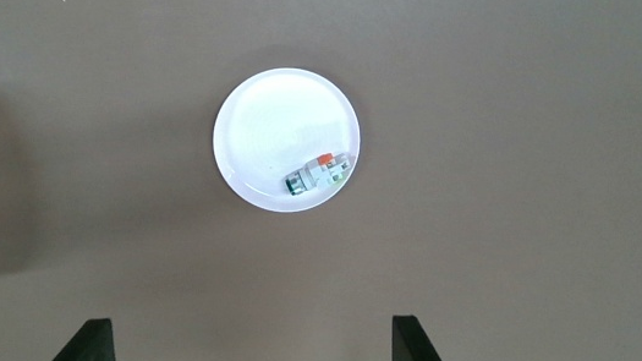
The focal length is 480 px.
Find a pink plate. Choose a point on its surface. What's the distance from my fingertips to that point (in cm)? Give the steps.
Where the fingertips would meet: pixel (252, 326), depth ≈ 16.4 cm
Pink plate: pixel (258, 133), depth ≈ 60.3 cm
Forward = object depth - fingertip depth = 60.3 - 16.4 = 43.9 cm
Right of the fingertips ≈ -2.1 cm
Down from the fingertips ≈ -8.5 cm
Total distance = √(forward² + right² + down²) = √(43.9² + (-2.1)² + (-8.5)²) = 44.8 cm
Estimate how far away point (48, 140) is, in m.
0.602
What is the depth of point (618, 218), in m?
0.646
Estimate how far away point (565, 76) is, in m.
0.600
